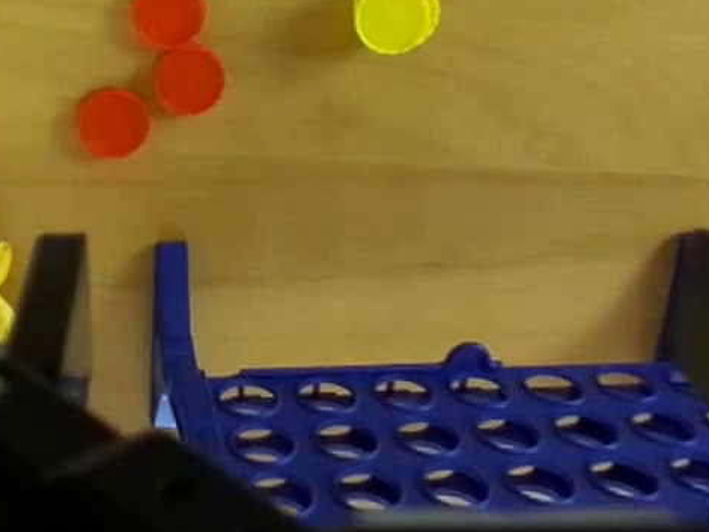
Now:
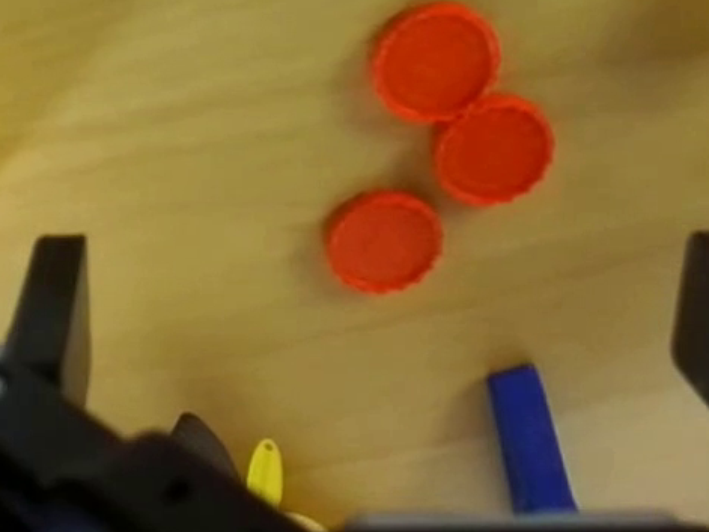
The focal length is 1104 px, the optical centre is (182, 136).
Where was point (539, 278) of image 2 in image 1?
[200, 180]
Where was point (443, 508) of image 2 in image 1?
[104, 345]
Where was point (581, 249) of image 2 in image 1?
[228, 167]
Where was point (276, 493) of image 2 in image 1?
out of view
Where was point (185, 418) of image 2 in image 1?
out of view
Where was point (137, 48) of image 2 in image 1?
out of view
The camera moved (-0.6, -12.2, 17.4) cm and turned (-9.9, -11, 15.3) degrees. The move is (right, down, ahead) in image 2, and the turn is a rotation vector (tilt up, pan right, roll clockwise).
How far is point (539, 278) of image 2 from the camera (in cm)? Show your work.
Same point in image 1: (200, 180)
Lens distortion: small
Corrected for the turn = (200, 180) rotated by (9.9, 11, -15.3) degrees = (400, -47)
Parallax in y = -47 - 278 = -325 px
Pixels from centre = -47 - 136 = -183 px
Depth = (focal length * move down - pixels from centre * move ahead) / parallax = (1104 * (-12.2) - (-183) * 17.4) / (-325) = (-13468.8 - (-3184.2)) / (-325) = -10284.6 / (-325) = 31.6 cm
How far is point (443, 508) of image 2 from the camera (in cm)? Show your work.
Same point in image 1: (104, 345)
Lens distortion: small
Corrected for the turn = (104, 345) rotated by (9.9, 11, -15.3) degrees = (347, 139)
Parallax in y = 139 - 508 = -369 px
Pixels from centre = 139 - 136 = 3 px
Depth = (focal length * move down - pixels from centre * move ahead) / parallax = (1104 * (-12.2) - 3 * 17.4) / (-369) = (-13468.8 - 52.2) / (-369) = -13521 / (-369) = 36.6 cm
